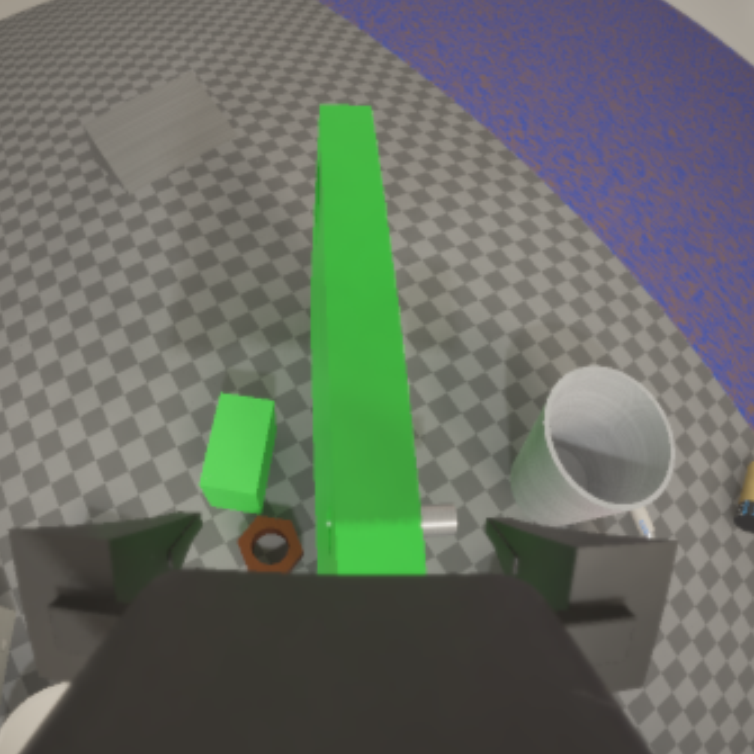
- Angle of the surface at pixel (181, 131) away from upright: 59 degrees
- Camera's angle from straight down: 30 degrees
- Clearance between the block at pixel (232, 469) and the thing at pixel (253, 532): 5 mm
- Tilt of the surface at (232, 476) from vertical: 90 degrees
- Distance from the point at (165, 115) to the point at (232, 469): 347 mm
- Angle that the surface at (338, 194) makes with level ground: 0 degrees
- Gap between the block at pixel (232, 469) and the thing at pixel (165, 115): 234 mm
